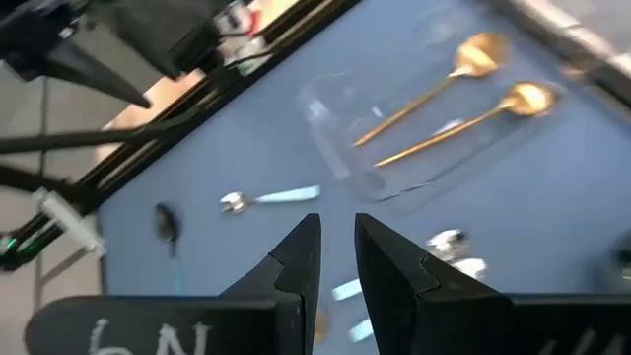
end effector tip to the handle located at 306,193 distance	33 centimeters
end effector tip to the silver spoon located at 235,201 distance	39 centimeters
end effector tip to the gold spoon located at 483,52 distance	36 centimeters
